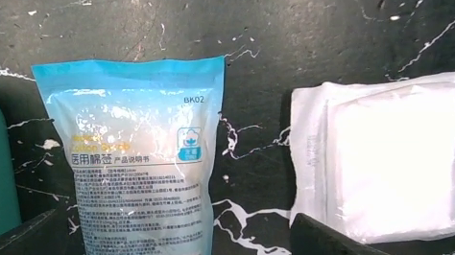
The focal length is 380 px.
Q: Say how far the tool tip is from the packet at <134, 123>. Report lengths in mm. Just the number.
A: 66
